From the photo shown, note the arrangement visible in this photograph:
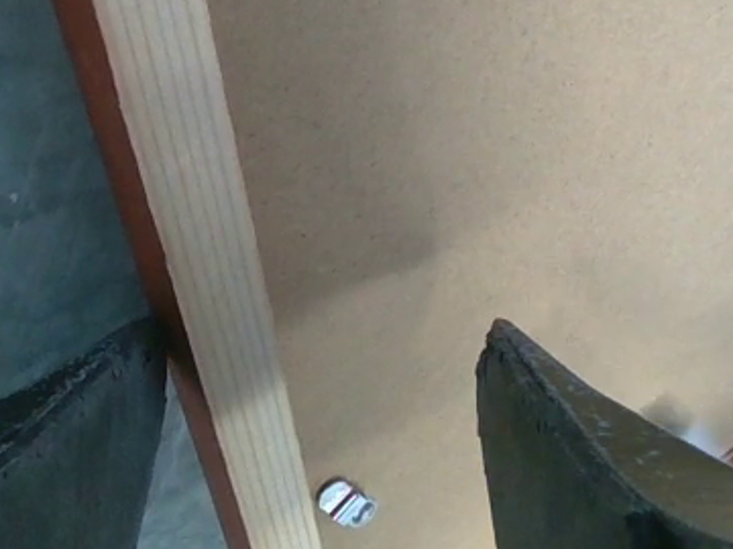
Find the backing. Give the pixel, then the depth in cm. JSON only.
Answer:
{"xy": [672, 41], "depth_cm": 18.6}

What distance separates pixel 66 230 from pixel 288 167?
36 millimetres

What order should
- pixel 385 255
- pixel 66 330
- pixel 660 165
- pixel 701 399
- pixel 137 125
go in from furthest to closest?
pixel 701 399 > pixel 660 165 > pixel 385 255 > pixel 66 330 > pixel 137 125

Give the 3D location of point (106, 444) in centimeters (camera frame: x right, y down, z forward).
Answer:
(-3.4, 2.2, 11.7)

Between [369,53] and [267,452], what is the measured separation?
75mm

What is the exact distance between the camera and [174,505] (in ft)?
0.580

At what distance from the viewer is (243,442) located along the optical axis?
0.518 ft

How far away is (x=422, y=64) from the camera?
14.8 cm

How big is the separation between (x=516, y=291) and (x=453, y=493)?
6.2 centimetres

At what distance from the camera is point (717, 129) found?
215 millimetres

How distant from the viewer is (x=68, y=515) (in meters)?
0.101

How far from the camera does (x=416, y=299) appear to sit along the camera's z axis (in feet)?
0.588

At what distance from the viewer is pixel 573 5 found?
6.36 inches

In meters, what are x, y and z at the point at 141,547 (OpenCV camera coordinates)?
(-0.045, 0.055, 0.178)

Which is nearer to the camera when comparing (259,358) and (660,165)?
(259,358)

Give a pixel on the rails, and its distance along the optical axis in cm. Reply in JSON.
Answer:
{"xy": [347, 503], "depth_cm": 20.0}

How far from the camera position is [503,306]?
19.9cm

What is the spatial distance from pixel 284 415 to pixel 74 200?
5.6 cm
